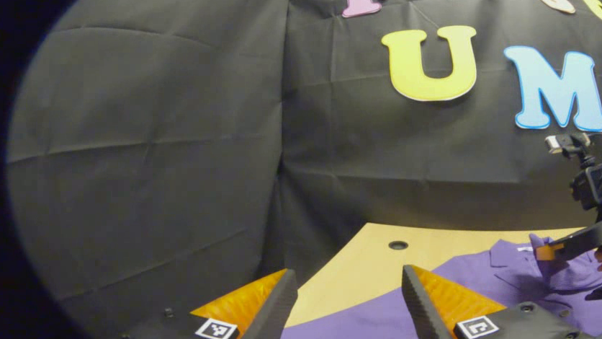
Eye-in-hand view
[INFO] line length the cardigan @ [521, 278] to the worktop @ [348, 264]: 0.430 m
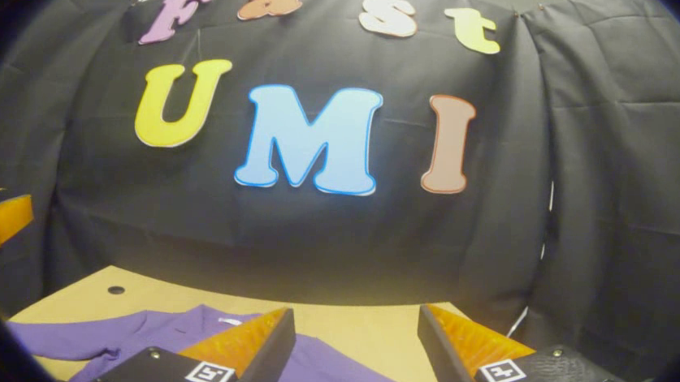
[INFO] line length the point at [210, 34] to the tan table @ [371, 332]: 1.033 m
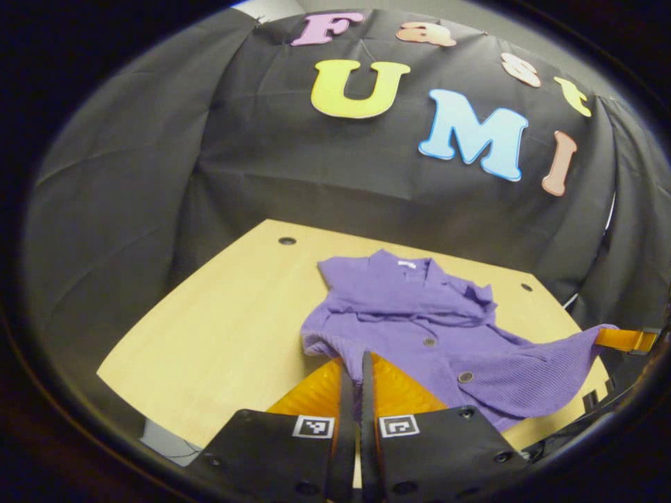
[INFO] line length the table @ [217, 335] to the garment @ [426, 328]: 0.406 m
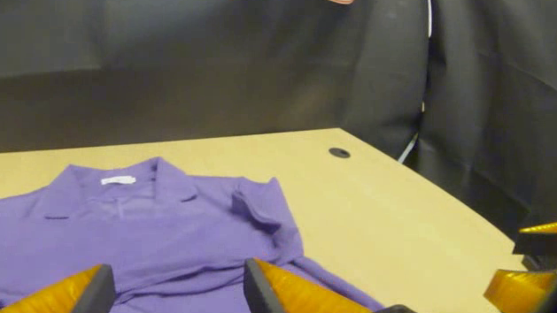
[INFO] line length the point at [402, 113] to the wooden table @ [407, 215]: 0.548 m
